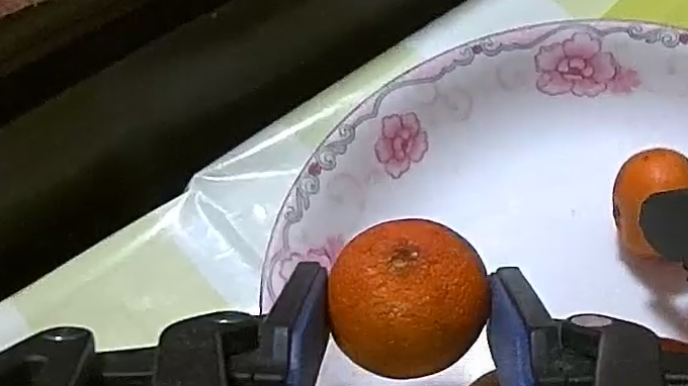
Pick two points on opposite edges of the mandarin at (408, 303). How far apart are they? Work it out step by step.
Actual span: about 3.2 cm
Edges: (408, 219), (408, 378)
Apparent span = 378 - 219 = 159 px
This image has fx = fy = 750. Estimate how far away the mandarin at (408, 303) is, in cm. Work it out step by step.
Depth = focal length * actual span / apparent span = 750 * 3.2 / 159 = 15.1 cm
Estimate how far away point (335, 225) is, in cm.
20.9
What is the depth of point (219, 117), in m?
0.259
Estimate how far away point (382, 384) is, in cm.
18.3
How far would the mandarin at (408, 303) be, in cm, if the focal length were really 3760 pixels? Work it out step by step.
Depth = focal length * actual span / apparent span = 3760 * 3.2 / 159 = 75.7 cm
